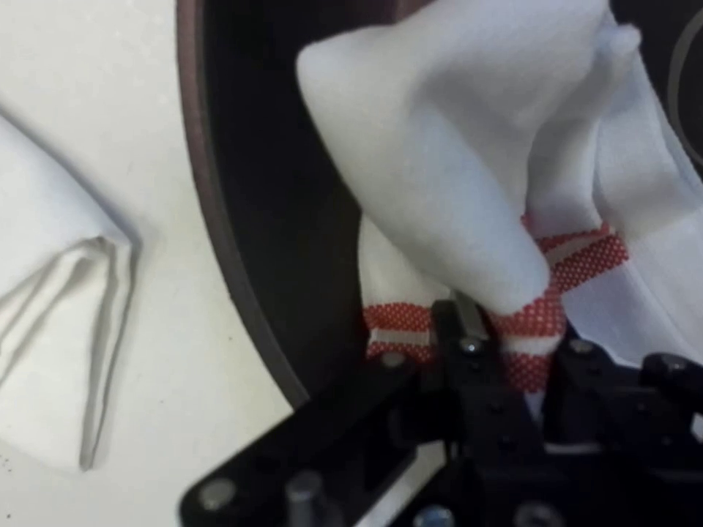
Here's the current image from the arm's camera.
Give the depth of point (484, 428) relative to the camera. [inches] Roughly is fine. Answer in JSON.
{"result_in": 4}
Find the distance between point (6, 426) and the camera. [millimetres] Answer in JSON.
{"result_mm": 256}
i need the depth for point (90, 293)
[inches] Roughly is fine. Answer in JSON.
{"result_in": 9}
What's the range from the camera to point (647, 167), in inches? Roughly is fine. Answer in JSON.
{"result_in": 6}
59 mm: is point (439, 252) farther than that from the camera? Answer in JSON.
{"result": true}
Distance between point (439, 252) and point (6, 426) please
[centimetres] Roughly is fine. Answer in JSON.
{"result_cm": 23}
